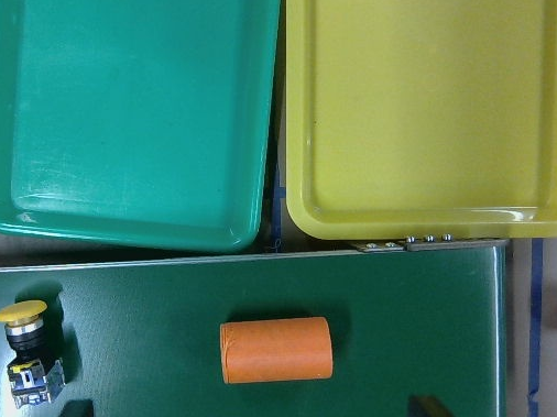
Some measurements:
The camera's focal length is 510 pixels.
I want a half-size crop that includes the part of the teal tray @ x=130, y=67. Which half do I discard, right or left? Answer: Right.
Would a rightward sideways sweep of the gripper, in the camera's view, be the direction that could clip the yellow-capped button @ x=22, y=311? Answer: No.
